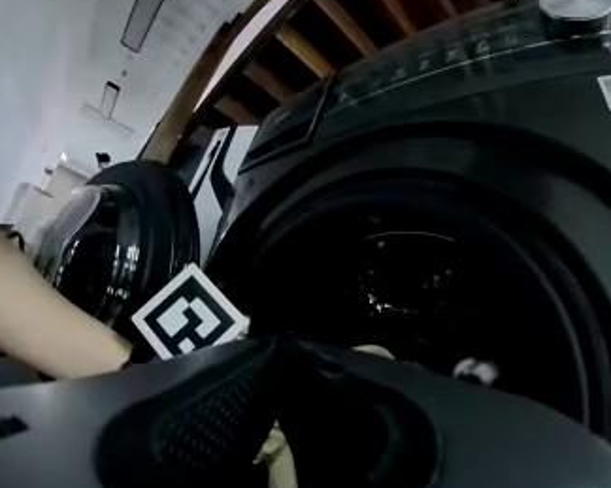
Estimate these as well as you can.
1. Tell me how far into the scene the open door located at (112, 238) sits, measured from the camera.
15.9 in
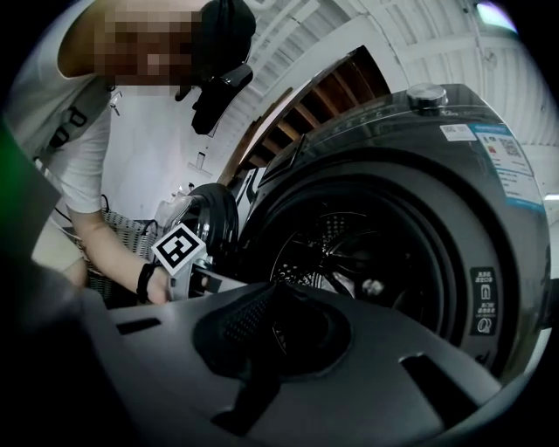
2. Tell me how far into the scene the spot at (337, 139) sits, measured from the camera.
8.0 in
